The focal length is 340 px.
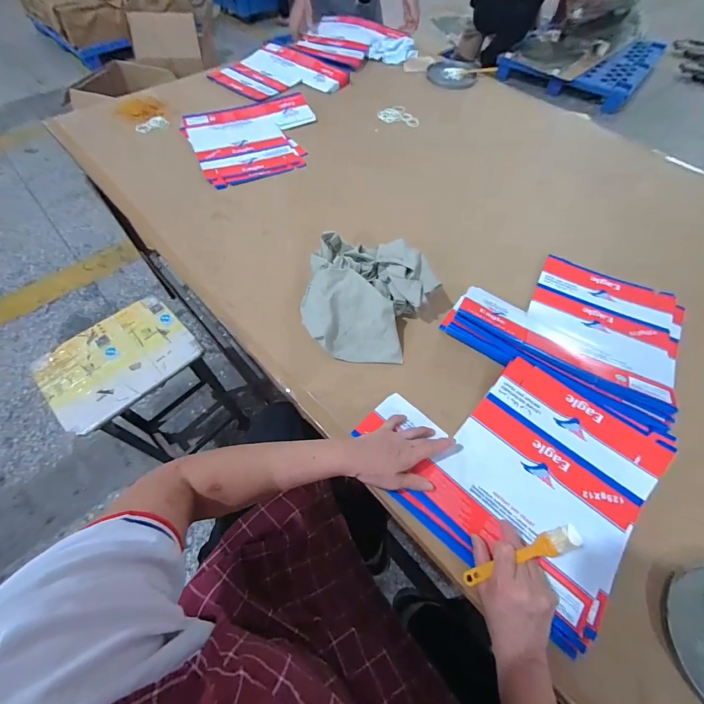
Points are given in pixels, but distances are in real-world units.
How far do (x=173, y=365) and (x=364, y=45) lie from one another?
4.149 feet

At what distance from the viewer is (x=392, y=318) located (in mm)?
581

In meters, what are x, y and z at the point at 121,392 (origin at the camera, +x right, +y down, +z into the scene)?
(-0.476, 0.084, 0.708)

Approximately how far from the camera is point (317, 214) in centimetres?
80.1

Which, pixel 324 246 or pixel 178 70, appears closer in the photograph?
pixel 324 246

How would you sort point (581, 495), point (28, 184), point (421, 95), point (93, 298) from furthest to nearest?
point (28, 184), point (93, 298), point (421, 95), point (581, 495)

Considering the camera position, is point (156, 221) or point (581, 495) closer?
point (581, 495)

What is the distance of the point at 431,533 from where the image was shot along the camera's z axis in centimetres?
44.7

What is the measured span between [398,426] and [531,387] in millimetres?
225

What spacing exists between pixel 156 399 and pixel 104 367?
1.889 ft

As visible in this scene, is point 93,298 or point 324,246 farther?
point 93,298

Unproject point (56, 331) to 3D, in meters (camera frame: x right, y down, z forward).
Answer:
(-1.255, -0.086, 1.458)

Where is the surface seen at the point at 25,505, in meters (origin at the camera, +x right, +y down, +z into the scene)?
(-1.019, 0.479, 1.071)

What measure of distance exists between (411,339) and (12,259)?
206.4cm

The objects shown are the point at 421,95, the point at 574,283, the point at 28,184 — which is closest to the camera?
the point at 574,283

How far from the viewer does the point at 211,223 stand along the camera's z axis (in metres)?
0.789

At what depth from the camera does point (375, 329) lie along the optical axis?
22.75 inches

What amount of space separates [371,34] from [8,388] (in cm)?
180.1

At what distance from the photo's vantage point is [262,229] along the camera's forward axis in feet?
2.545

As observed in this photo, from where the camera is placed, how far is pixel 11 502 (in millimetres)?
1050

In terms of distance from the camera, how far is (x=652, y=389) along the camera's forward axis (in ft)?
1.740

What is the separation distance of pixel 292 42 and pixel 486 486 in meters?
1.537

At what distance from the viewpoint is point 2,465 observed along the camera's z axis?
1090 millimetres
